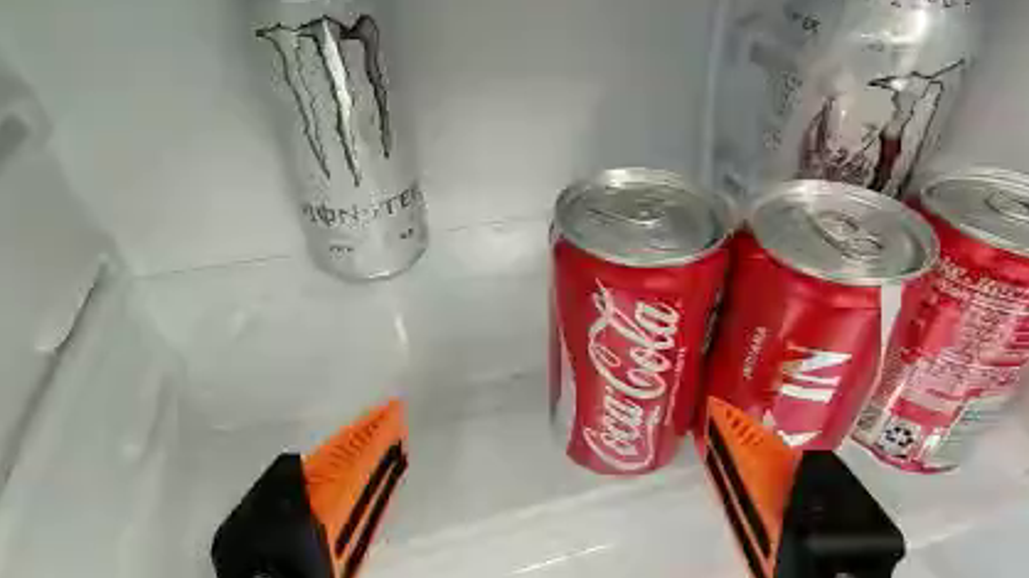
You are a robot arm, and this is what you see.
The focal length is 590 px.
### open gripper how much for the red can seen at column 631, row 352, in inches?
My estimate is 2.0 in.

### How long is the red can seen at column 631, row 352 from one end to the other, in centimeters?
Estimated 11.1 cm.

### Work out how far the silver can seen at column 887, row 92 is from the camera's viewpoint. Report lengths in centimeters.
Depth: 19.8 cm.

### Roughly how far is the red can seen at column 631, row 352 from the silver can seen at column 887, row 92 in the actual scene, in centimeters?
Straight line: 12.5 cm.

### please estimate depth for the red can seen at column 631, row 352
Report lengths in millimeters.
Around 185 mm.

